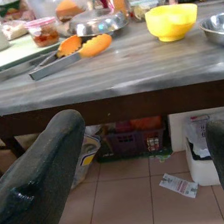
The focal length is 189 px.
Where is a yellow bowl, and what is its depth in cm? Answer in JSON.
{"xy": [170, 21], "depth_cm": 34.7}
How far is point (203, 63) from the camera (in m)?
0.284
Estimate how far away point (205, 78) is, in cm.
26.5
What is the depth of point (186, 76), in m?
0.265
